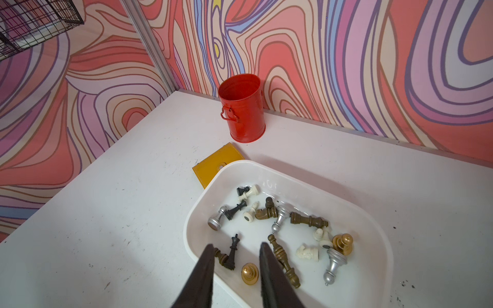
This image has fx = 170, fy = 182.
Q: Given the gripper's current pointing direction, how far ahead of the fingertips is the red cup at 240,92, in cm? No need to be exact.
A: around 39 centimetres
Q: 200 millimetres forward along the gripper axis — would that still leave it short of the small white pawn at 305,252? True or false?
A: false
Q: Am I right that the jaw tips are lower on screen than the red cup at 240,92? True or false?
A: true
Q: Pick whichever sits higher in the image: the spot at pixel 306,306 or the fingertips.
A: the fingertips
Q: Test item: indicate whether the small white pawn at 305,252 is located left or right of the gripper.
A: right
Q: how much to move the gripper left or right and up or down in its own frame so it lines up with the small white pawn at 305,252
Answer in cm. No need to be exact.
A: right by 10 centimetres, down by 15 centimetres
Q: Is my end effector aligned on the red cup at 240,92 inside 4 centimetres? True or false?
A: true
